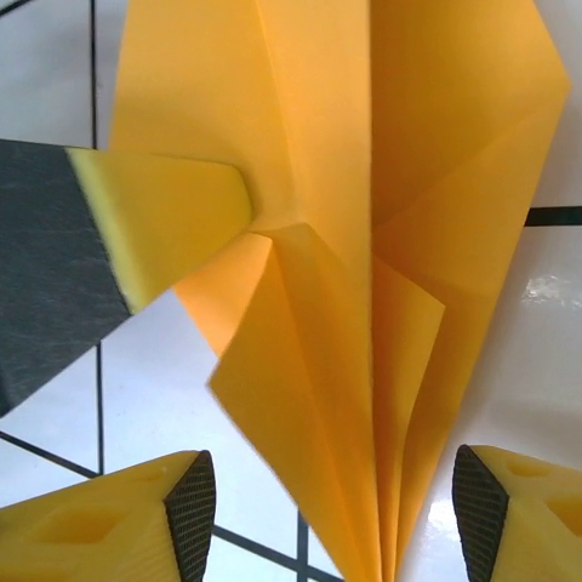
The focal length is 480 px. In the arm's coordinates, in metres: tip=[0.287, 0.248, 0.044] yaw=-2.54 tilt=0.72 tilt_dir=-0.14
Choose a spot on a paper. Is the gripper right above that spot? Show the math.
Paper: at (384, 126)
Going straight down, the gripper lands at: (383, 443)
Error right in the image ≈ 0.002 m
Error up in the image ≈ 0.072 m
Image right, in the arm's axes = (cos(yaw), sin(yaw)) = (cos(-2.54), sin(-2.54)) = (-0.824, -0.566)
Image up, in the arm's axes = (-sin(yaw), cos(yaw)) = (0.566, -0.824)
Move = error right × image right + error up × image up = 0.002 × (-0.824, -0.566) + 0.072 × (0.566, -0.824) = (0.039, -0.060) m
Goal = tip + move = (0.287, 0.248) + (0.039, -0.060) = (0.326, 0.188) m
Length of the move = √(0.039² + (-0.060)²) = 0.072 m
Lined up (within 0.02 m)? 0.072 ≥ 0.02, so no
